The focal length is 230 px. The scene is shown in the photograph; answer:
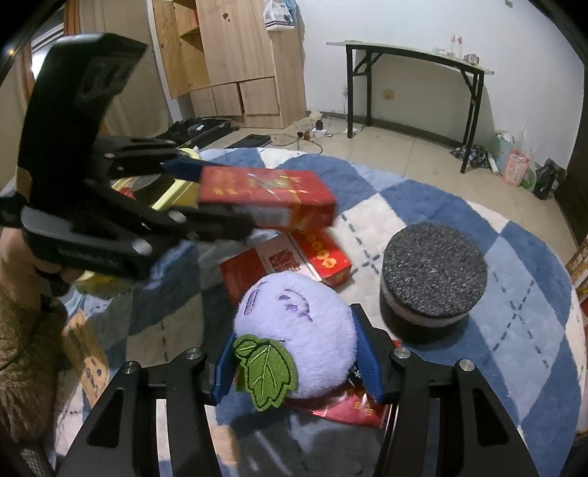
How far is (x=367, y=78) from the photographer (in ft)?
4.700

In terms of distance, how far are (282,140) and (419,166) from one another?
38.31 inches

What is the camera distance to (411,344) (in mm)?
151

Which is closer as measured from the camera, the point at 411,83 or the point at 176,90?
the point at 411,83

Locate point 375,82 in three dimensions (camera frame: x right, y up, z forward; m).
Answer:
(0.659, 1.285, 1.453)

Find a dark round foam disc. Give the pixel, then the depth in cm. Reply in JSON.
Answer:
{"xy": [433, 278], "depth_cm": 13.3}

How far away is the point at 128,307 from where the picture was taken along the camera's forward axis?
21.2 centimetres

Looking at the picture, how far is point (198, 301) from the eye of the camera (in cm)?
21.5

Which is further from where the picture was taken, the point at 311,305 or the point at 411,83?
the point at 411,83

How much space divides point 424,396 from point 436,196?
0.276 metres

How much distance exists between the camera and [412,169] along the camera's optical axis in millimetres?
1205

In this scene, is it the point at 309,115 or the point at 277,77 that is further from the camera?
the point at 309,115

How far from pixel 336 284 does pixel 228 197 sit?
113mm

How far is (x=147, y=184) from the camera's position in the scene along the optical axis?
0.268m

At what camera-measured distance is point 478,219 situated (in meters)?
0.218

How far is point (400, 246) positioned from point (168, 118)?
2599 mm

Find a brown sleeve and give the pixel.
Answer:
[18, 330]

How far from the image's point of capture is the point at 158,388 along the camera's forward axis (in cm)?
5.7

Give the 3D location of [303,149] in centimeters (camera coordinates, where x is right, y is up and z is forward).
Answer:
(5.9, 59.1, 143.4)

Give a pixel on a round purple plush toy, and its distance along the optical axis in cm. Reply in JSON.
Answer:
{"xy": [293, 330], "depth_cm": 8.7}
